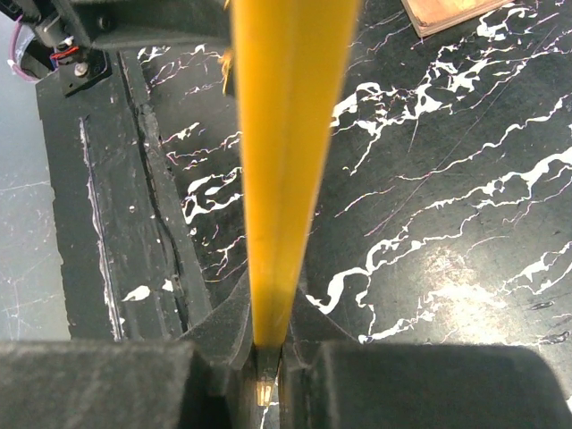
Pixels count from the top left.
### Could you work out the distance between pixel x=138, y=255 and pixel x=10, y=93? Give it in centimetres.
about 34.1 cm

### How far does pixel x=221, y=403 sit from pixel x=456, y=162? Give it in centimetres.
about 30.6 cm

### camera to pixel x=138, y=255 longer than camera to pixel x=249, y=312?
yes

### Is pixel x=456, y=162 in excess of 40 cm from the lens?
no

